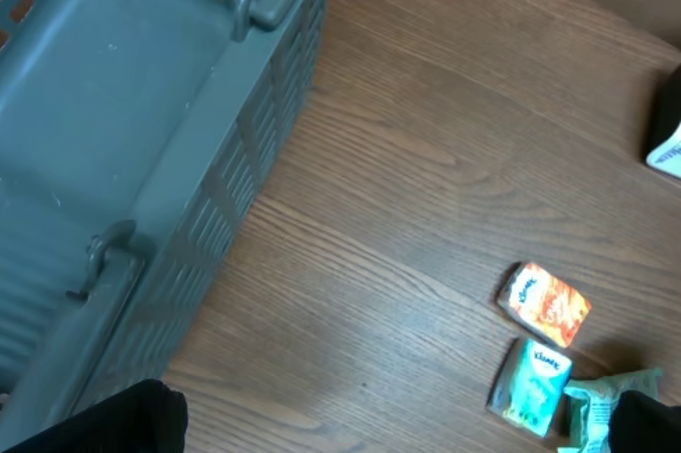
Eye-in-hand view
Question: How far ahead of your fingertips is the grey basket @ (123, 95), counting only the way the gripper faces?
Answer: The grey basket @ (123, 95) is 0.341 m ahead.

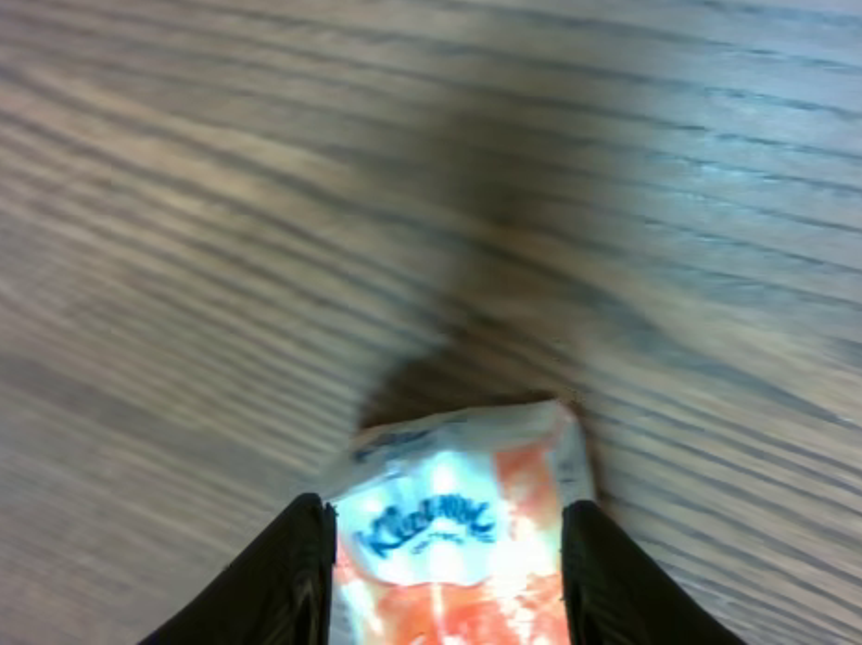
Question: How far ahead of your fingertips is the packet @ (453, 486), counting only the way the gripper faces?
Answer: The packet @ (453, 486) is 0.015 m ahead.

